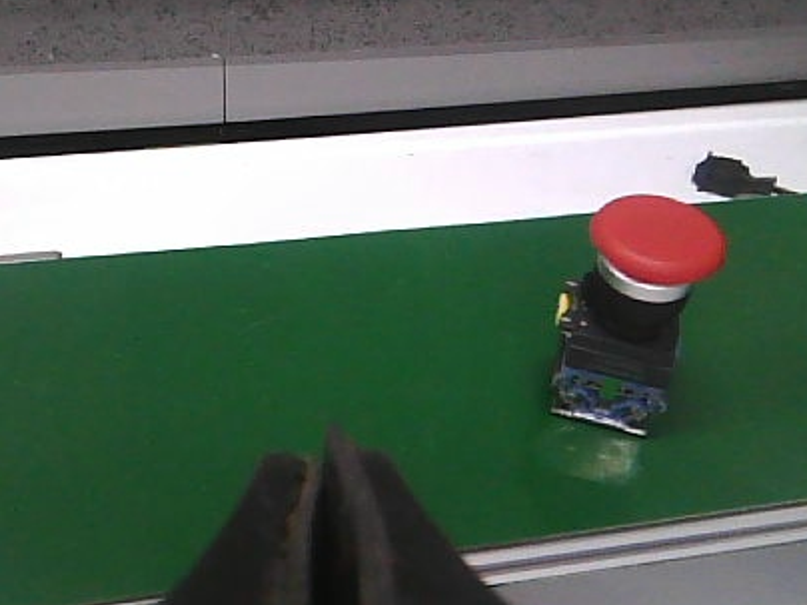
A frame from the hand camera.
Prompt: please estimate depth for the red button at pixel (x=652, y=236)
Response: roughly 30 centimeters

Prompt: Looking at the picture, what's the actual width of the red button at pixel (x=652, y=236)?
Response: roughly 4 centimeters

